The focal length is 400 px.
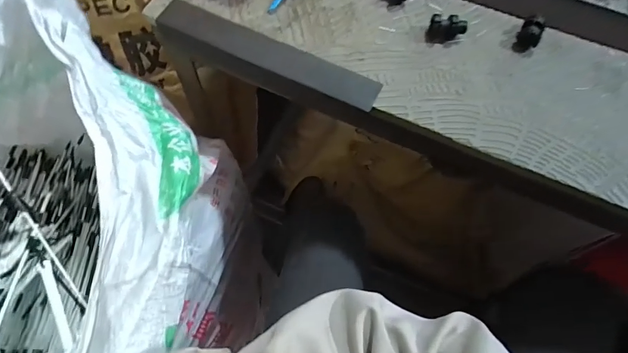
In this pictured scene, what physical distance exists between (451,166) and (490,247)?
22.8 centimetres

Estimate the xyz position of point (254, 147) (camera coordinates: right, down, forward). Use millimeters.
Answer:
(-163, -79, 1101)

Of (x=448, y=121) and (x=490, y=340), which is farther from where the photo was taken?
(x=448, y=121)

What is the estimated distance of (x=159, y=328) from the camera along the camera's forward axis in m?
0.335

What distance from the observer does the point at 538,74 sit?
1.456 feet

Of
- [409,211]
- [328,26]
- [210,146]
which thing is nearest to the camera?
[328,26]

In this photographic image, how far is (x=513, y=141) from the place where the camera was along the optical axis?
15.38 inches

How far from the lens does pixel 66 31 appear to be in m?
0.383

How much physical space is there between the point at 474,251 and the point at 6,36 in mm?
979

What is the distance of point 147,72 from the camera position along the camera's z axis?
0.734m

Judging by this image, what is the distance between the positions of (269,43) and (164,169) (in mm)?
166

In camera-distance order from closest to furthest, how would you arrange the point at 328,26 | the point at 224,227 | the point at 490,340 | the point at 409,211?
the point at 490,340
the point at 328,26
the point at 224,227
the point at 409,211

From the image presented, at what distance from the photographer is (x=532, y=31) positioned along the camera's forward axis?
1.445ft

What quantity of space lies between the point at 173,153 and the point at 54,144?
0.992 ft

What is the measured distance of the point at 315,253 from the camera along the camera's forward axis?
0.527m

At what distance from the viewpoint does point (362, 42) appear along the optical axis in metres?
0.428

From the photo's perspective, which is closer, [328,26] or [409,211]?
[328,26]

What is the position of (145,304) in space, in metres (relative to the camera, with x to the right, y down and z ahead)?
(-0.137, 0.104, 0.328)

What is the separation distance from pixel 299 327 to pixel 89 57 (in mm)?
350

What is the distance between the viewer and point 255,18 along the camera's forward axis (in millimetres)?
438

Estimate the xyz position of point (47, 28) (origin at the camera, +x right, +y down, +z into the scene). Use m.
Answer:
(-0.247, -0.137, 0.374)

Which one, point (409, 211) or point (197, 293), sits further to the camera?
point (409, 211)

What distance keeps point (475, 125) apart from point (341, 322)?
256 mm
